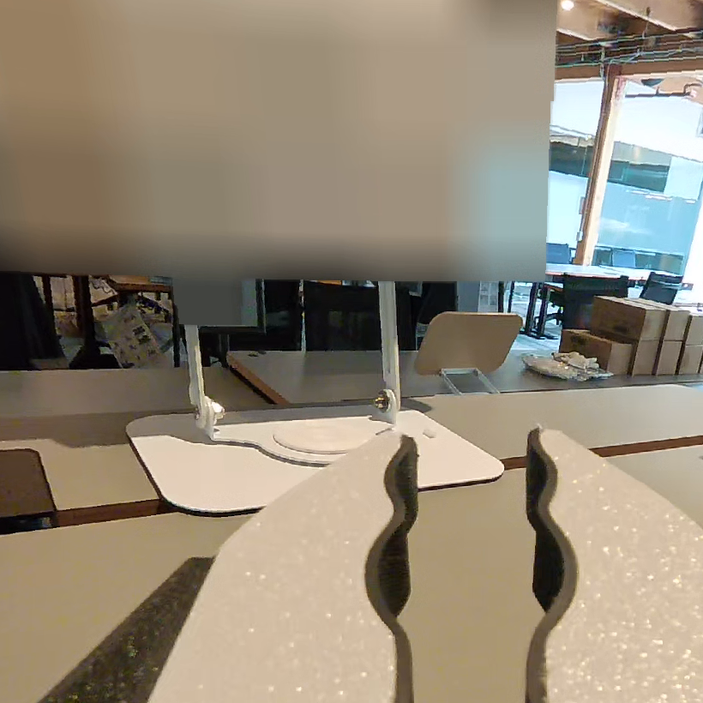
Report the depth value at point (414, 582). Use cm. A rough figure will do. 32
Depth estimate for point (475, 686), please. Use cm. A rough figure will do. 24
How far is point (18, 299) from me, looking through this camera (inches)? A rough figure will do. 103
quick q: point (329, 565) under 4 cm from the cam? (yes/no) no
